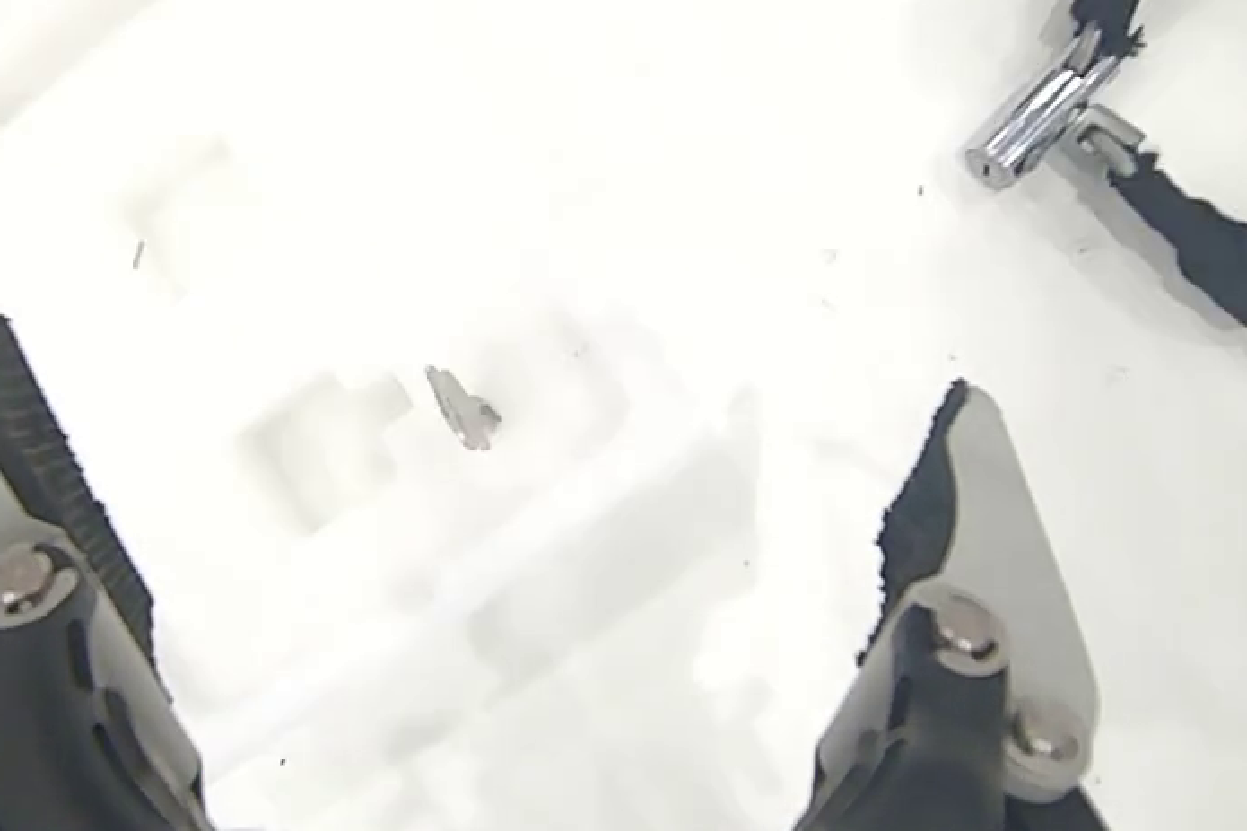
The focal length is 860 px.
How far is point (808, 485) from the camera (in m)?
0.274
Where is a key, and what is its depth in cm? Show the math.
Position in the image: (469, 406)
Edge pixels: (425, 374), (493, 441)
Apparent size = √((493 - 425)² + (441 - 374)²) = 95 px
Physical size ≈ 2.8 cm
Distance from the camera = focal length × physical size / apparent size = 860 × 2.8 / 95 = 25.3 cm
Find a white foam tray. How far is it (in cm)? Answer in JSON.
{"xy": [117, 103], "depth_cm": 29.3}
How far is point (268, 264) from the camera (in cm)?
27.7
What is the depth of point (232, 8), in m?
0.281
